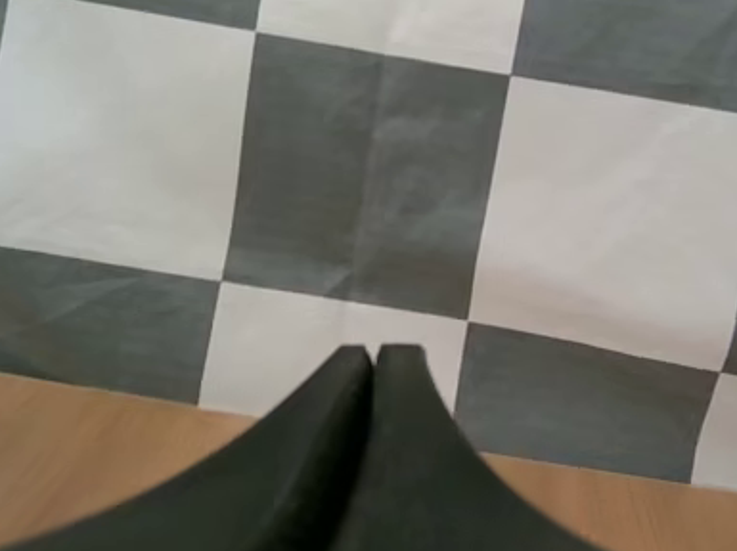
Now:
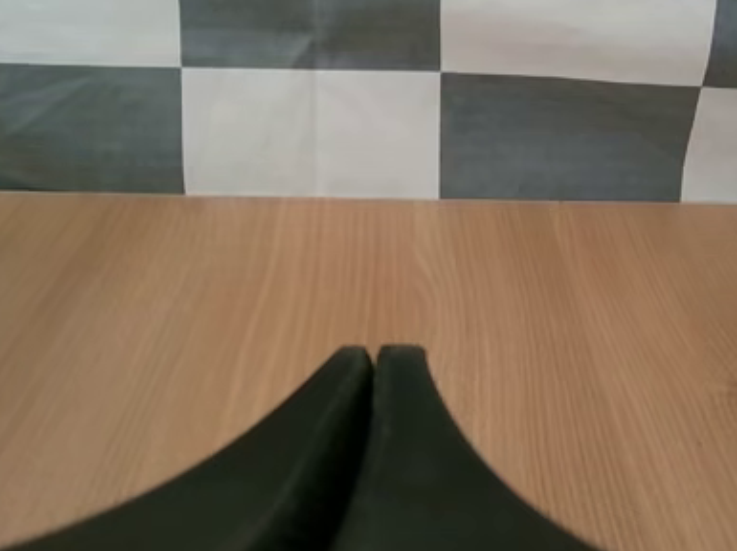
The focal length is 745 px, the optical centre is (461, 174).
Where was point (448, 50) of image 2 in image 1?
[478, 302]
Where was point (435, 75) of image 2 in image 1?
[462, 323]
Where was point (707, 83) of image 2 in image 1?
[726, 370]
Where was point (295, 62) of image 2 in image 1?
[329, 291]
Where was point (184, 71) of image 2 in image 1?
[223, 286]
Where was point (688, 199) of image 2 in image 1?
[699, 482]
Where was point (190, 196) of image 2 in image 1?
[202, 408]
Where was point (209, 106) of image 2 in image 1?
[240, 322]
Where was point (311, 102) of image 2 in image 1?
[338, 332]
